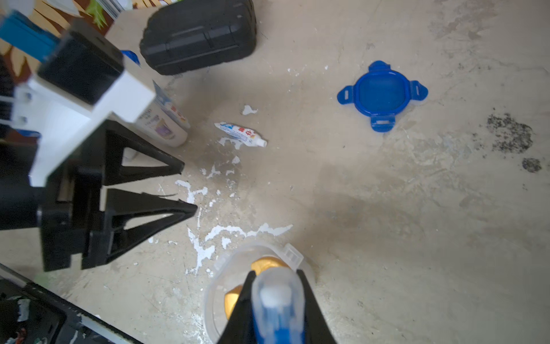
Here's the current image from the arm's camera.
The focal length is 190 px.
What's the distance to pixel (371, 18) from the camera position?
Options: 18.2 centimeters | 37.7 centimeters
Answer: 37.7 centimeters
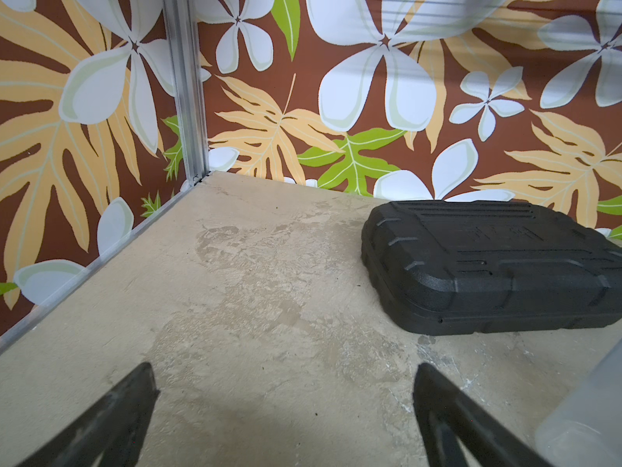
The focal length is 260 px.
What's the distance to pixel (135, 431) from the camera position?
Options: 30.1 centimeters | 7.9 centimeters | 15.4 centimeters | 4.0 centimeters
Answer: 7.9 centimeters
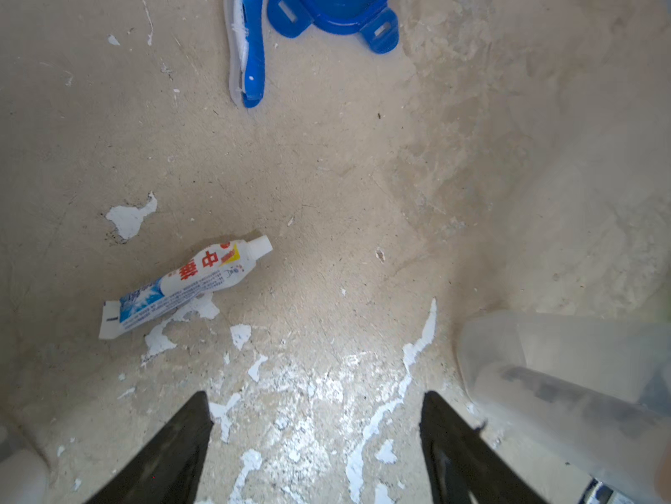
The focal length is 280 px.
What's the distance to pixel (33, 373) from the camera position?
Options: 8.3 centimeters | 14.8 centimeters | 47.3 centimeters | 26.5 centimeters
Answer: 14.8 centimeters
